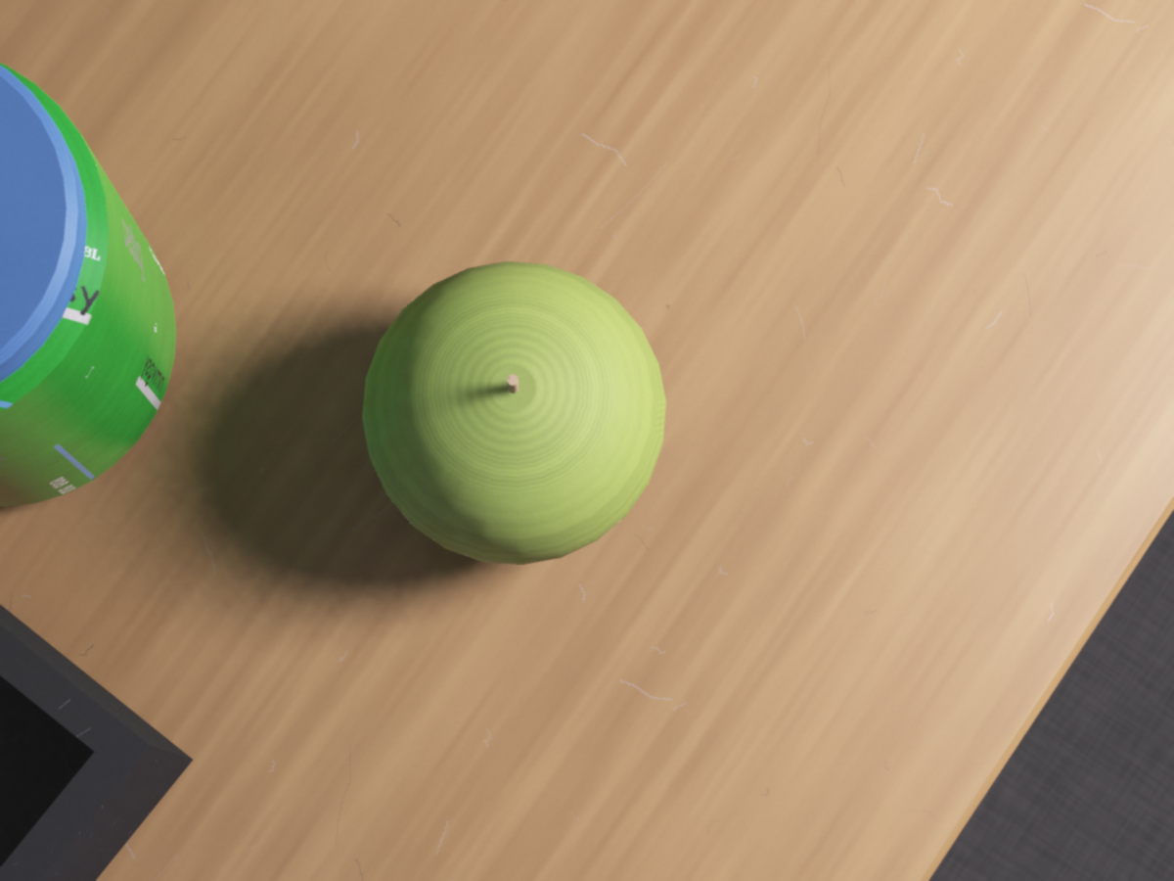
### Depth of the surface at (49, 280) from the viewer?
The surface at (49, 280) lies at roughly 542 millimetres from the camera.

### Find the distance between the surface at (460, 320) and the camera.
From the viewpoint of this photo, the surface at (460, 320) is 615 millimetres away.

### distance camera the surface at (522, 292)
The z-distance from the camera to the surface at (522, 292) is 618 millimetres.

